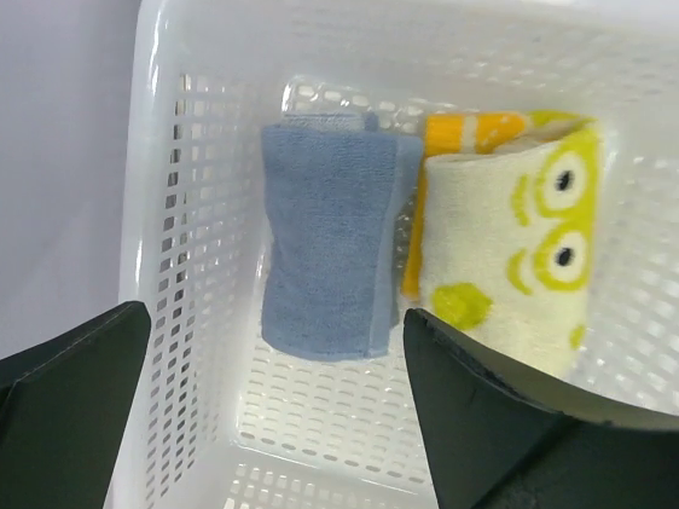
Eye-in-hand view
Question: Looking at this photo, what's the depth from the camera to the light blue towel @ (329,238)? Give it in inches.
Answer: 9.4

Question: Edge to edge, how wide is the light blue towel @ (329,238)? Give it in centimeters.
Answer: 7.1

